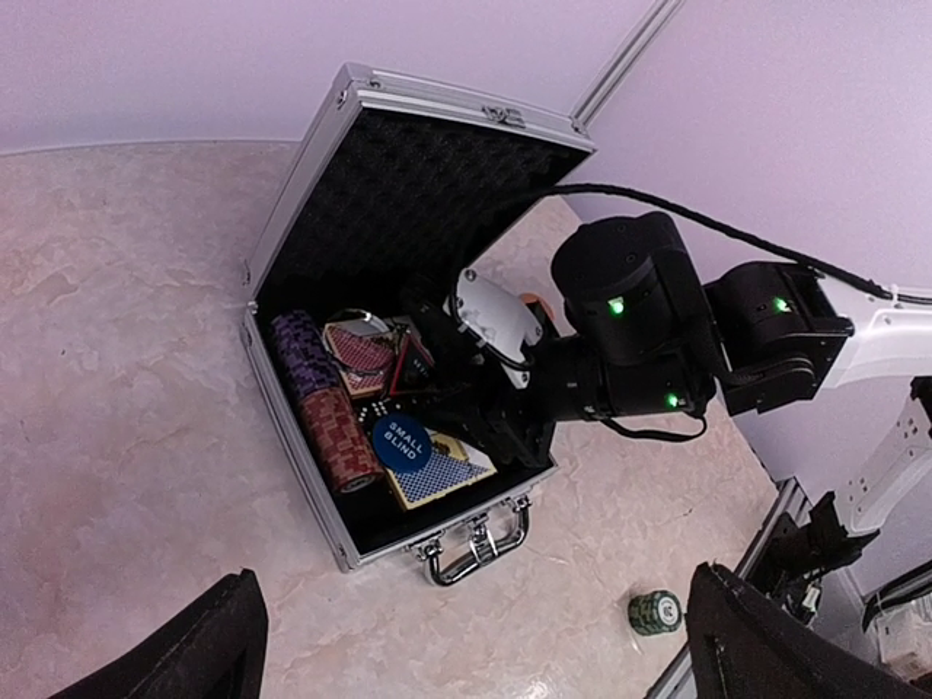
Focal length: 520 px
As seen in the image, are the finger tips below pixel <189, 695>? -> no
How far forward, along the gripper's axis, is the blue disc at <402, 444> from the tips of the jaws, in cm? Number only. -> 23.9
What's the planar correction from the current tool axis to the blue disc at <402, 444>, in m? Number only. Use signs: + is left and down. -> [0.047, 0.137]
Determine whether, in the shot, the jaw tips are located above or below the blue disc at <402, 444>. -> below
